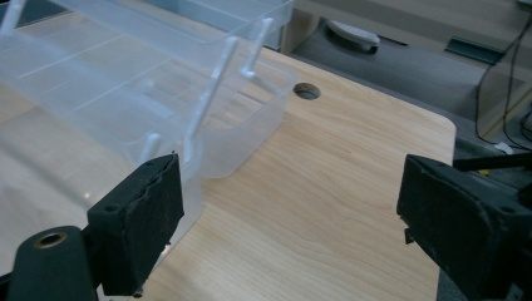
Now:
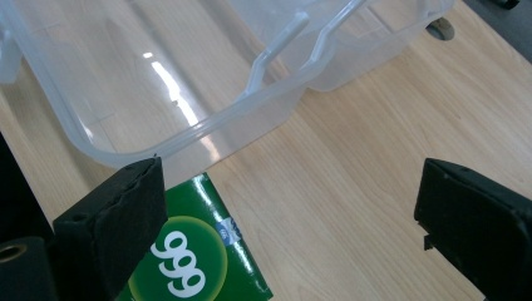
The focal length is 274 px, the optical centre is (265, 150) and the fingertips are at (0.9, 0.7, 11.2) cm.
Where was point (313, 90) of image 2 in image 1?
[216, 179]
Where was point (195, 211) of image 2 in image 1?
out of view
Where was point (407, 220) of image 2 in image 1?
[339, 258]
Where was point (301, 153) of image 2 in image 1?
[224, 238]
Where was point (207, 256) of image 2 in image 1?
out of view
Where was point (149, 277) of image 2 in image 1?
out of view
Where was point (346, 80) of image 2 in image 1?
[244, 158]
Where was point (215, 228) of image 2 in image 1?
out of view
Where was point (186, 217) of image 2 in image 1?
out of view
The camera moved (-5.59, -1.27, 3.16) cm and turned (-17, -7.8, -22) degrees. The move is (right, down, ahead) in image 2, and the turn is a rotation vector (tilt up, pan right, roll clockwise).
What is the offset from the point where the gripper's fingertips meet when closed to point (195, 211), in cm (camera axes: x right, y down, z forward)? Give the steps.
Same point in image 1: out of view, so can't triangulate
Depth by eye ≈ 16.5 cm
Right of the camera = (x - centre x) × depth / focal length = (195 - 265) × 16.5 / 274 = -4.2 cm
Down from the camera = (y - centre y) × depth / focal length = (211 - 150) × 16.5 / 274 = 3.7 cm
From the fingertips = (right, down, depth) - fingertips = (-4.2, 3.7, 16.5) - (0.9, 0.7, 11.2) = (-5.1, 3.0, 5.3) cm
Would closing now pinch that exact spot? no
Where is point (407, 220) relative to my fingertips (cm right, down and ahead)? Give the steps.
Same point in image 1: (339, 258)
Lens distortion: small
Without the rotation = (339, 258) rotated by (17, 7.8, 22) degrees = (343, 201)
Shift in x = 343 - 407 = -64 px
Pixels from centre = 343 - 265 = 78 px
Depth = (focal length × move right - pixels from centre × move ahead) / shift = (274 × (-5.59) - 78 × 3.16) / (-64) = (-1531.66 - 246.48) / (-64) = -1778.14 / (-64) = 27.8 cm
Right of the camera = (x - centre x) × depth / focal length = (407 - 265) × 27.8 / 274 = 14.4 cm
Down from the camera = (y - centre y) × depth / focal length = (220 - 150) × 27.8 / 274 = 7.1 cm
From the fingertips = (right, down, depth) - fingertips = (14.4, 7.1, 27.8) - (0.9, 0.7, 11.2) = (13.5, 6.4, 16.6) cm
Would closing now pinch that exact spot? no
